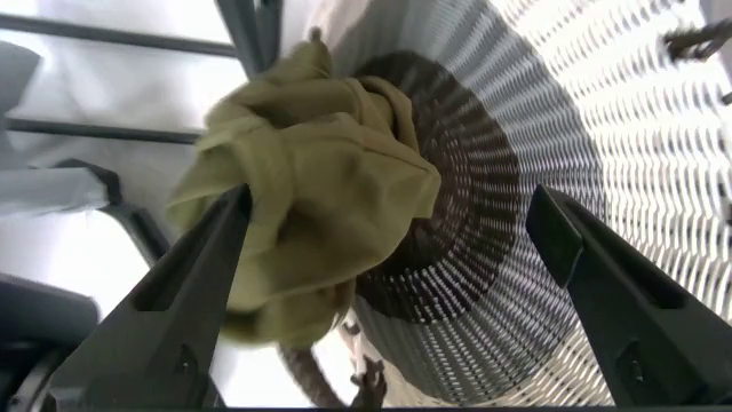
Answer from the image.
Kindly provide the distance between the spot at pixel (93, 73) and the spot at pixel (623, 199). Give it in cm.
74 centimetres.
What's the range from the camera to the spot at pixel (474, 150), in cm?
60 centimetres.
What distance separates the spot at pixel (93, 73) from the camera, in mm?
579 millimetres.
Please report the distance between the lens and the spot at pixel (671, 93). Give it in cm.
27 centimetres.
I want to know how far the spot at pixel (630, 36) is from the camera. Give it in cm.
28 centimetres.
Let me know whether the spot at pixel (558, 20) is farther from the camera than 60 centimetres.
No.
